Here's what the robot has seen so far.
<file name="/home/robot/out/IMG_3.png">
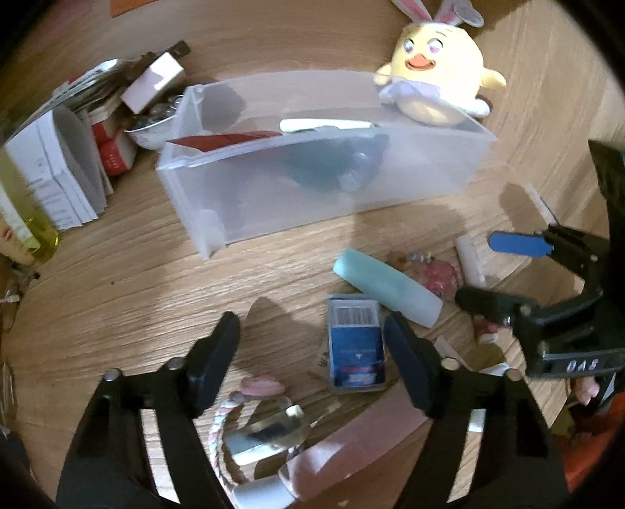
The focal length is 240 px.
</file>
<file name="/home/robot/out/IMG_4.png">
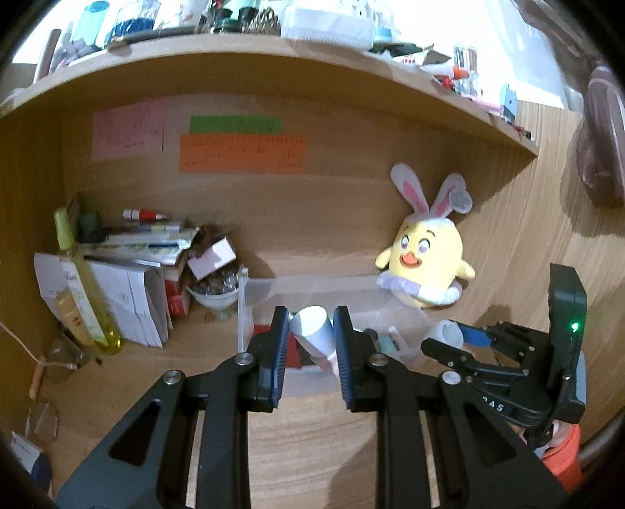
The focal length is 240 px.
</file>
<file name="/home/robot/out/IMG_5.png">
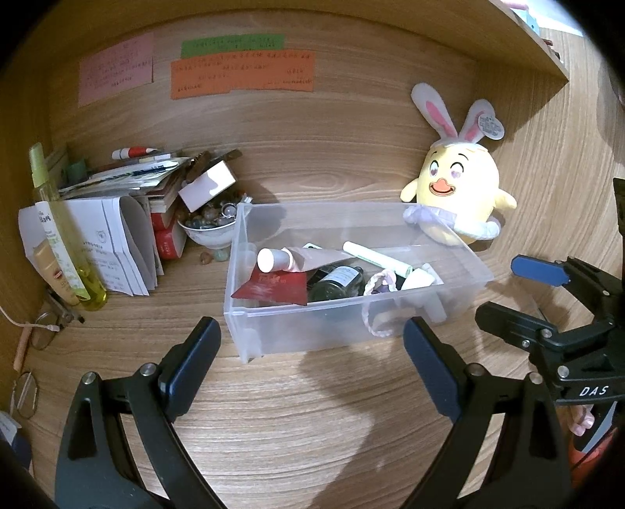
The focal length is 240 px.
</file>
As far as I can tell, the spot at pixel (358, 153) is 0.371 m from the camera.
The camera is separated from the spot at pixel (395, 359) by 0.208 m.
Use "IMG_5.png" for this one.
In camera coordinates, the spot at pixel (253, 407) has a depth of 0.165 m.
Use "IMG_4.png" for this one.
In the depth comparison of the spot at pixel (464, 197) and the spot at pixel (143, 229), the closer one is the spot at pixel (143, 229).
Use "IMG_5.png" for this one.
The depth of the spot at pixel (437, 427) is 0.147 m.
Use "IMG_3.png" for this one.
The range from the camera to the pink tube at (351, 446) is 0.084 m.
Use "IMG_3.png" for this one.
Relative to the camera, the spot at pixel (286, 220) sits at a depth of 0.164 m.
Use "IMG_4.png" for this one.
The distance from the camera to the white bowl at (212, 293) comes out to 0.337 m.
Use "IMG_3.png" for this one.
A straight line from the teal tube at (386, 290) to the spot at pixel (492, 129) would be 0.369 m long.
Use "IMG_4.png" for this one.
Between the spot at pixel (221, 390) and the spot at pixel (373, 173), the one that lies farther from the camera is the spot at pixel (373, 173).
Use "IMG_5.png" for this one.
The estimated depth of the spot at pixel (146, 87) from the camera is 0.221 m.
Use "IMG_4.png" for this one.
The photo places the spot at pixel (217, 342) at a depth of 0.319 m.
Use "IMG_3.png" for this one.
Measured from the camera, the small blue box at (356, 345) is 0.108 m away.
